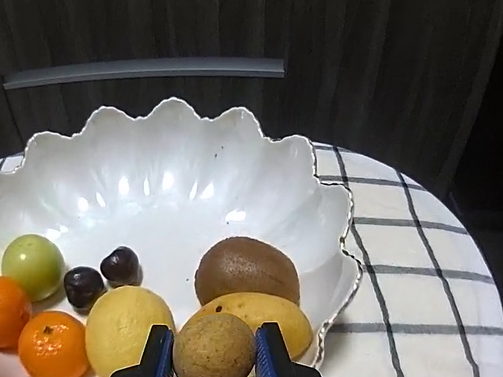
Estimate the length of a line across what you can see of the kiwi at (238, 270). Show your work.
True span: about 5.9 cm
Edges: (197, 270), (295, 270)
Span in the image = 295 - 197 = 98 px
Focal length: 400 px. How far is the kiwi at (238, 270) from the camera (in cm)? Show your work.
Distance = focal length * true span / span in the image = 400 * 5.9 / 98 = 24.1 cm
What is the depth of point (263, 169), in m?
0.311
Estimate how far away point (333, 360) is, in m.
0.245
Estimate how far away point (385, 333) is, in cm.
25.5
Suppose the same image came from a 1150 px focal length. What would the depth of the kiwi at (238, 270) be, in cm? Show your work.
Distance = focal length * true span / span in the image = 1150 * 5.9 / 98 = 69.2 cm
